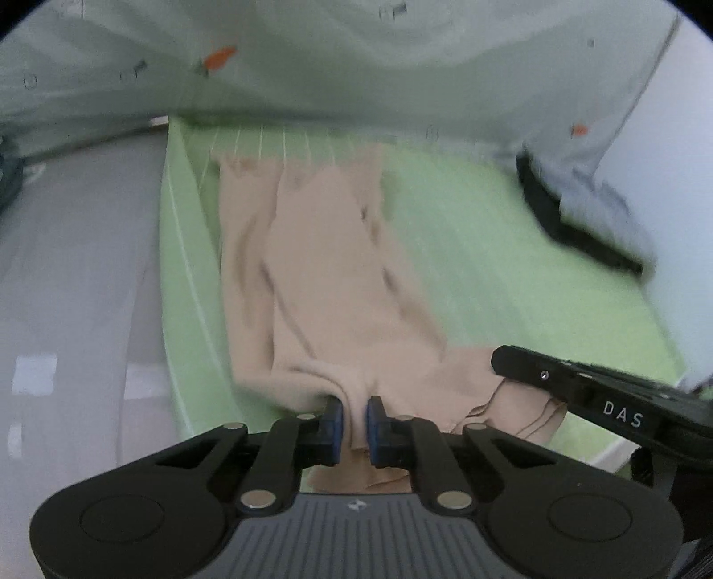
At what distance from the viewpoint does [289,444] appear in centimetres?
8.0

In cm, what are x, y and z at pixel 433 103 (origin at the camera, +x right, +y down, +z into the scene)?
(14.4, -37.9, 48.2)

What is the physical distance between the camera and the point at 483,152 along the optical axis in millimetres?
595

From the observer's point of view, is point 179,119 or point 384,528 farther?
point 179,119

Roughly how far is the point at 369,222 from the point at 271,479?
331 millimetres

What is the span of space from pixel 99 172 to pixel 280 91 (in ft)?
1.00

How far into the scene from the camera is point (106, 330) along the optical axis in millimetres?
235

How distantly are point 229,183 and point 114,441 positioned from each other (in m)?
0.30

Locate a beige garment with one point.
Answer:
(330,276)

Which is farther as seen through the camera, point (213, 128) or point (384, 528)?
point (213, 128)

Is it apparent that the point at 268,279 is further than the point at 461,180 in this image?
No

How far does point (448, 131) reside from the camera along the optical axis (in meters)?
0.54

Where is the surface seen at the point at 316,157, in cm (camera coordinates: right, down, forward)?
(-5.4, -23.8, 44.7)

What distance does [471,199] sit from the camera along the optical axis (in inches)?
19.33

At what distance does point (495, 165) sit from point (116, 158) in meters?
0.72

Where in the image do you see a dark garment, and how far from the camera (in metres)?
(575, 223), 0.436 metres

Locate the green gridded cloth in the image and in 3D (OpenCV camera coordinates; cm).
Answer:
[513, 276], at (21.5, -5.4, 40.3)

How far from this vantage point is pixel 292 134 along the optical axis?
0.47m

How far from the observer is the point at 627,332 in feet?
1.40

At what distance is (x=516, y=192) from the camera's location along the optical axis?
56.6 centimetres
